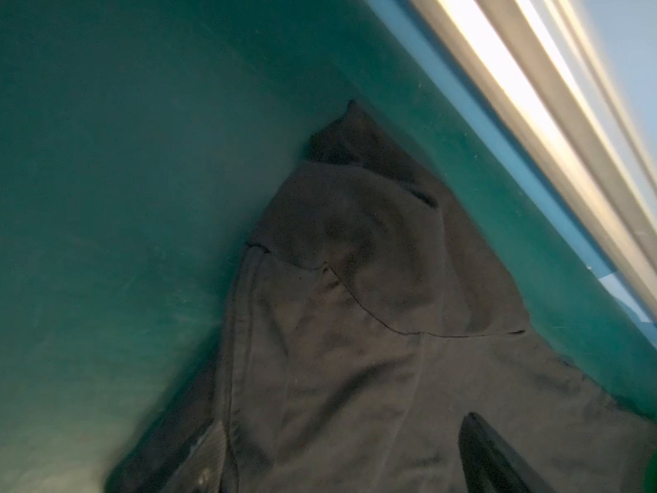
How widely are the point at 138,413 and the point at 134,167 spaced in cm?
10.5

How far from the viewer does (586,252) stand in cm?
27.4

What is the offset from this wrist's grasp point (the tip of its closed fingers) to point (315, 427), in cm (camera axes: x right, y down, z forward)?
(-1.1, 4.7, 7.0)

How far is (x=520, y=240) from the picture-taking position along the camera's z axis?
9.33 inches

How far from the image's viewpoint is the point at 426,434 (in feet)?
0.639

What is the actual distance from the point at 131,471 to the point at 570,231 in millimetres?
373

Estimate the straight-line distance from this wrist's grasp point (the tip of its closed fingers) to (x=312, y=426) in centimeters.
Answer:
8.4

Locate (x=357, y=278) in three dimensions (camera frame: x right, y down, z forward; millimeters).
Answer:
(17, 18, 162)

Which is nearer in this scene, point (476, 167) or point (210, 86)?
point (210, 86)

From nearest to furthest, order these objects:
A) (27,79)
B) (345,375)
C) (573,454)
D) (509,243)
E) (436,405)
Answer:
(27,79)
(345,375)
(436,405)
(509,243)
(573,454)

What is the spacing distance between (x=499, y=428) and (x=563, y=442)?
0.111m

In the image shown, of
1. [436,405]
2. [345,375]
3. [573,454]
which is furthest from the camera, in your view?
[573,454]

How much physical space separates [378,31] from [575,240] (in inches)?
10.34

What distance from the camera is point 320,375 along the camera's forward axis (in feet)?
0.535

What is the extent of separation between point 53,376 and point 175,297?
5.3 centimetres

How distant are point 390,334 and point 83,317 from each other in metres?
0.160

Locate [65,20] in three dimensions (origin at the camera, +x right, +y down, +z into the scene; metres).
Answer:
(-0.107, -0.087, 0.122)

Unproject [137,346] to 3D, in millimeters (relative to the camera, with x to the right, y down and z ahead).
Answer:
(-88, 44, 129)

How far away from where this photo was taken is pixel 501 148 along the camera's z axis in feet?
0.736

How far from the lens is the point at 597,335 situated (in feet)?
0.963

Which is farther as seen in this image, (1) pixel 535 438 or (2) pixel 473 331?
(1) pixel 535 438

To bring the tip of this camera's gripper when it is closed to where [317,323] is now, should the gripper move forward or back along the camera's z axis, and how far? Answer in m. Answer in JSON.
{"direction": "forward", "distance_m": 0.072}

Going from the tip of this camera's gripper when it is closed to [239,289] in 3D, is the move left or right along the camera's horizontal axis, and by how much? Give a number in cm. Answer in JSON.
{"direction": "left", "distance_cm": 4.5}

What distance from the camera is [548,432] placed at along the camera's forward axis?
0.843 feet

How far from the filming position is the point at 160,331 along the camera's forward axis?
13.3 cm

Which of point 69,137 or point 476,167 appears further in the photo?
point 476,167

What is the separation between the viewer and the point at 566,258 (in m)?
0.267
